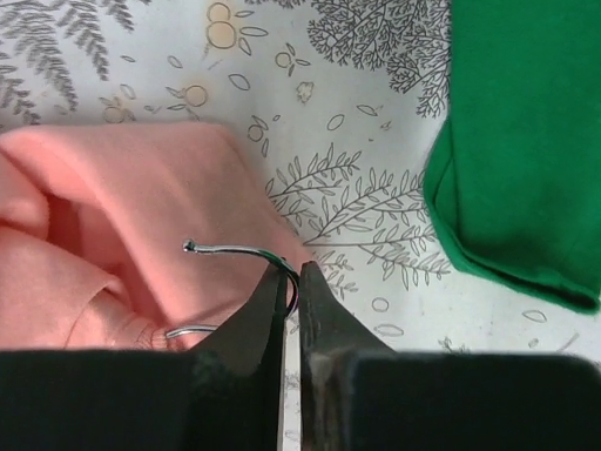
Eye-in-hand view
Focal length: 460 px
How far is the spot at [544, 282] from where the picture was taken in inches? 5.6 in
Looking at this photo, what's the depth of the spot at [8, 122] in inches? 7.1 in
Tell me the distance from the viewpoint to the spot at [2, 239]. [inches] 5.8 in
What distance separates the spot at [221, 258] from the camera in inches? 6.2 in
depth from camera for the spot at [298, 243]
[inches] 6.9 in
